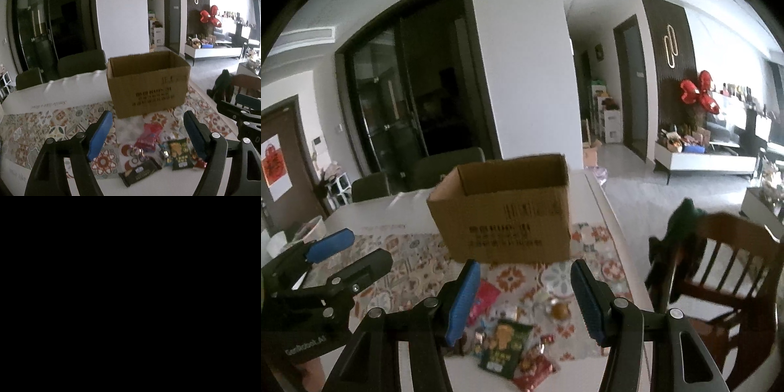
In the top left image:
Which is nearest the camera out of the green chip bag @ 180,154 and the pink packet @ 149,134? The green chip bag.
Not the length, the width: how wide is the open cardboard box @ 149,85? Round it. 23 cm.
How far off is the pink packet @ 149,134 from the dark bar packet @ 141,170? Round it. 10 cm.
